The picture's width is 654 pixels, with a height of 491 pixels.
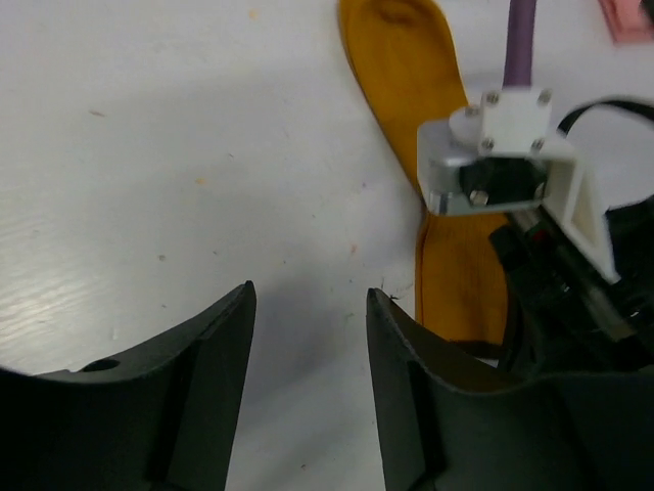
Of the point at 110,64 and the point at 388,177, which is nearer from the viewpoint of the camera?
the point at 110,64

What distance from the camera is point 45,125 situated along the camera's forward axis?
183 millimetres

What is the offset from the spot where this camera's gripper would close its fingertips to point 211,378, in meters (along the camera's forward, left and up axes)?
(-0.054, 0.022, -0.014)

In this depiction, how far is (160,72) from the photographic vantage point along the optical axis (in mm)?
209

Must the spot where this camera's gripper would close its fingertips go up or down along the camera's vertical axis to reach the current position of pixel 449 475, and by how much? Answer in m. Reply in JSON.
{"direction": "down", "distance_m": 0.016}

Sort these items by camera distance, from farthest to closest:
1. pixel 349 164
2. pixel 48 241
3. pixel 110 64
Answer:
pixel 349 164, pixel 110 64, pixel 48 241

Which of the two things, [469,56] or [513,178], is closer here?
[513,178]

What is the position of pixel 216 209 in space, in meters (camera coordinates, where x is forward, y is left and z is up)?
(0.209, 0.057, 0.020)

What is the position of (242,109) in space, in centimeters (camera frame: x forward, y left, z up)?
(22.5, 4.7, 7.8)

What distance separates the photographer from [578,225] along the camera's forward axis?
14.1 centimetres

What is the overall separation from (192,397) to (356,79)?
0.234 metres

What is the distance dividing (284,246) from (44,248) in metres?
0.112

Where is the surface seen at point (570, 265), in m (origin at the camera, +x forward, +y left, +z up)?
(0.151, -0.094, -0.007)

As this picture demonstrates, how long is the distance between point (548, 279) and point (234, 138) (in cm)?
16.9

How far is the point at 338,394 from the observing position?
0.220 m

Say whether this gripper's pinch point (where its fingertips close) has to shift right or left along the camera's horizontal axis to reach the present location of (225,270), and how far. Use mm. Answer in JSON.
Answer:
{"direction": "left", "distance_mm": 46}

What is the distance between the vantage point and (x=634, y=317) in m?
0.140

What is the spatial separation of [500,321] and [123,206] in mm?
233

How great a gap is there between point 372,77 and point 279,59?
0.202 feet

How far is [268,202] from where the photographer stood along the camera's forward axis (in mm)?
222

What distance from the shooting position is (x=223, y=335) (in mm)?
105

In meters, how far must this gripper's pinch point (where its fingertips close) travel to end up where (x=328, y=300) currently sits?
0.079

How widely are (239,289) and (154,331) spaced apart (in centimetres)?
7.6

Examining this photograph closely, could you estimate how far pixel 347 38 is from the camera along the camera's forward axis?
259mm

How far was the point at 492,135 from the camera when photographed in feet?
0.427

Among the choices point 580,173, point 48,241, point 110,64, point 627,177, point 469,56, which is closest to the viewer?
point 580,173

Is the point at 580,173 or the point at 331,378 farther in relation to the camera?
the point at 331,378
